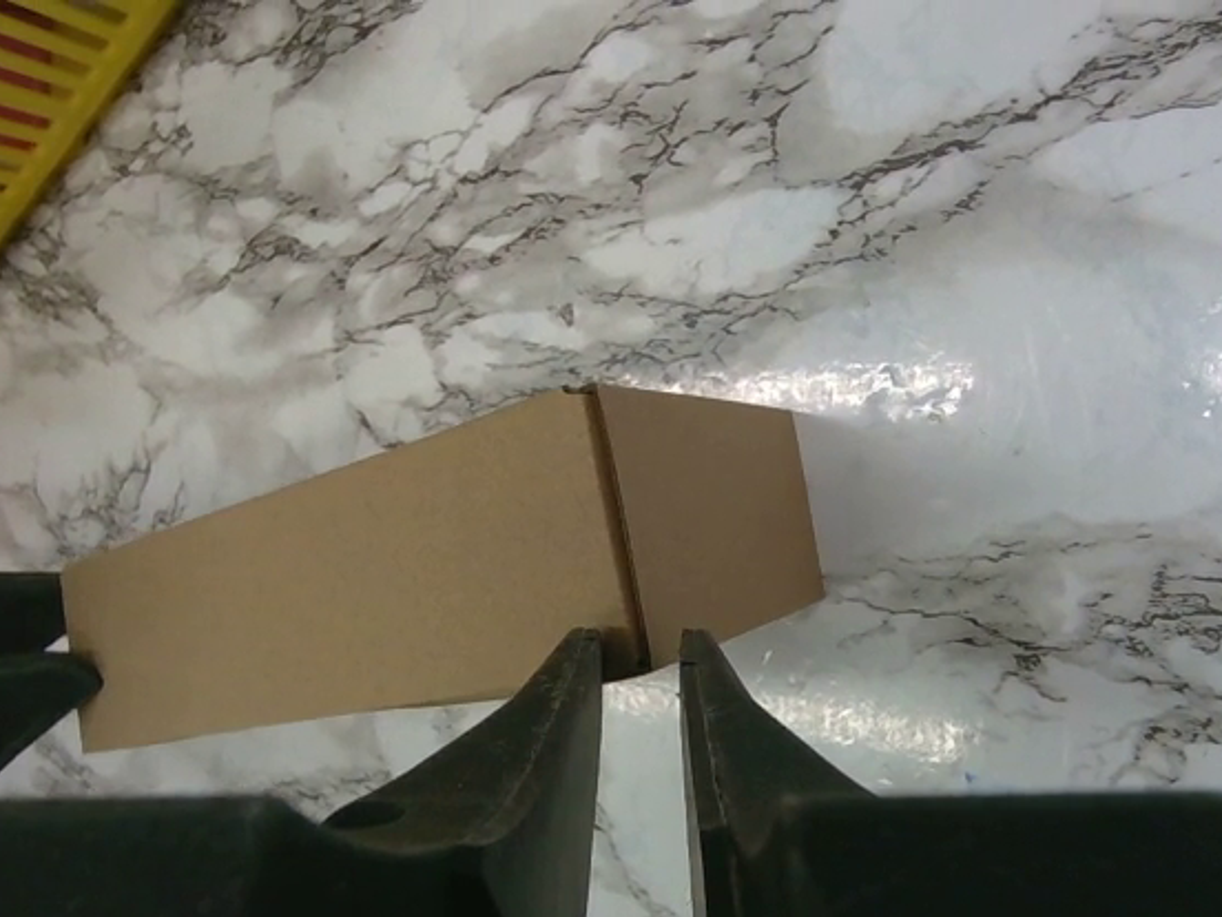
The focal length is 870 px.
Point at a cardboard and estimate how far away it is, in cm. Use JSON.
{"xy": [408, 577], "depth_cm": 16.9}
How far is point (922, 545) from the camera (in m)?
0.214
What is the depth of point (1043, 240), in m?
0.195
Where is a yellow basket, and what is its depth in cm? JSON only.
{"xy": [43, 60], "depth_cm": 32.0}
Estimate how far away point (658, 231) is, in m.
0.242
